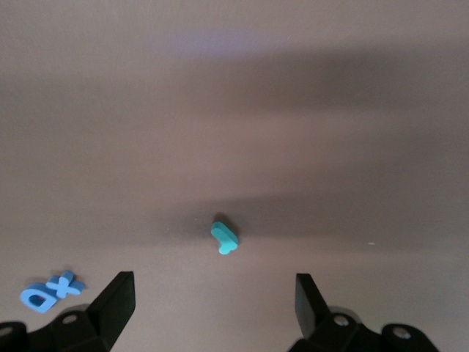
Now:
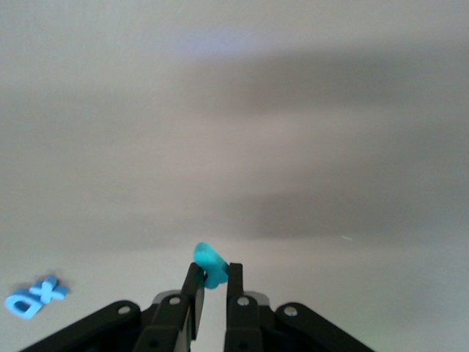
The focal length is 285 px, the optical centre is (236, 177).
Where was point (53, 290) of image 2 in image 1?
[70, 285]
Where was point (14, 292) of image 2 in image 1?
[29, 286]
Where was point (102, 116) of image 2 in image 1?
[130, 114]
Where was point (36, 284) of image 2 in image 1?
[52, 279]
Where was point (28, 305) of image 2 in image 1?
[43, 299]
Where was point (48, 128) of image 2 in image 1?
[74, 125]
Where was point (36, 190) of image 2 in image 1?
[57, 186]
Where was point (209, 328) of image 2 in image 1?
[222, 326]
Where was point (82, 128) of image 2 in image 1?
[108, 126]
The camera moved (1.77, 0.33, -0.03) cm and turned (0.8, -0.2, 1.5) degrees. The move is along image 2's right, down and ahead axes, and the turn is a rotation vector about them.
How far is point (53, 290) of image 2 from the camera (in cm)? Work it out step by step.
Match in image 1: (70, 285)
Lens distortion: small
Without the rotation = (70, 285) rotated by (-0.8, 0.2, -1.5) degrees = (73, 294)
Disparity in x = 73 - 53 = 20 px
Pixels from centre = 73 - 236 = -163 px
Depth = (focal length · move right - pixels from centre · move ahead) / disparity = (285 · 1.77 - (-163) · (-0.03)) / 20 = (504.45 - 4.89) / 20 = 499.56 / 20 = 25.0 cm
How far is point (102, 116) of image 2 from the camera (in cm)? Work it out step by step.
Match in image 1: (130, 114)
Lens distortion: small
Without the rotation = (130, 114) rotated by (-0.8, 0.2, -1.5) degrees = (130, 121)
Disparity in x = 130 - 102 = 28 px
Pixels from centre = 130 - 236 = -106 px
Depth = (focal length · move right - pixels from centre · move ahead) / disparity = (285 · 1.77 - (-106) · (-0.03)) / 28 = (504.45 - 3.18) / 28 = 501.27 / 28 = 17.9 cm
